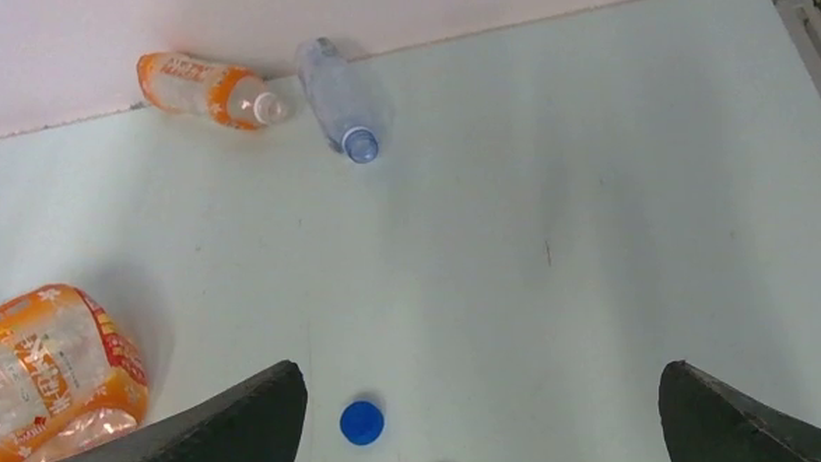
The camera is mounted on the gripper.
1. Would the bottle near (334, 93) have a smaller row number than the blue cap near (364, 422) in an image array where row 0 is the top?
yes
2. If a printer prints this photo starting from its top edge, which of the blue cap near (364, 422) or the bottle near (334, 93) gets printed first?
the bottle
